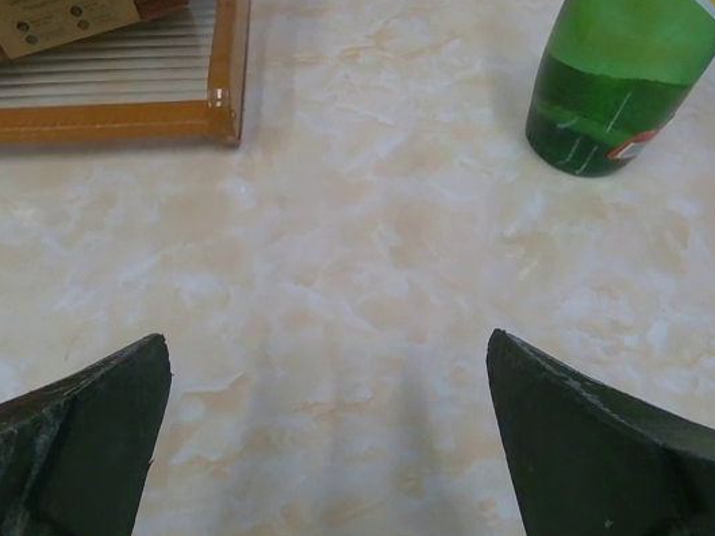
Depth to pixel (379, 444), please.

About 0.208 meters

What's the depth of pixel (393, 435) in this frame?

About 0.210 meters

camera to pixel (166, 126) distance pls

About 0.267 meters

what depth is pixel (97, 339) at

About 0.228 meters

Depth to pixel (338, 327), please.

About 0.235 meters

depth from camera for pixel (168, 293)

About 0.241 meters

